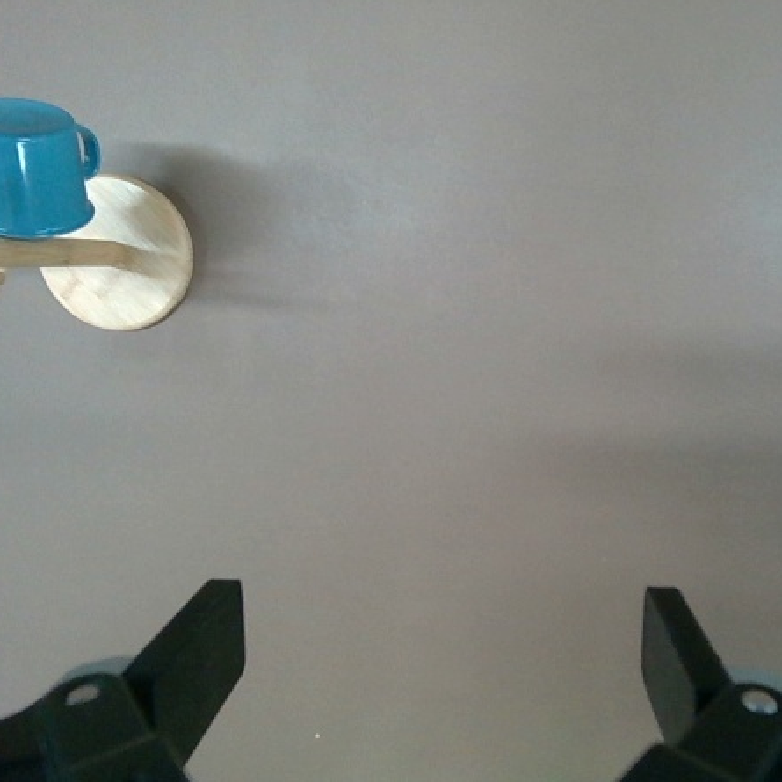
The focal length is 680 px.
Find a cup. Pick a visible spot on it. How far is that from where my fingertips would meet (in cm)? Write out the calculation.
Where the fingertips would meet: pixel (444, 625), depth: about 16.4 cm
Cup: pixel (30, 159), depth: about 42.4 cm
Forward = object depth - fingertip depth = 42.4 - 16.4 = 26.0 cm
Right of the fingertips: about -27.6 cm
Down from the fingertips: about -19.3 cm
Total distance = sqrt(forward^2 + right^2 + down^2) = sqrt(26.0^2 + (-27.6)^2 + (-19.3)^2) = 42.5 cm
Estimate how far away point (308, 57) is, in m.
0.559
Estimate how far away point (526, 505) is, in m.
0.614
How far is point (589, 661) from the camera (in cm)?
63.6
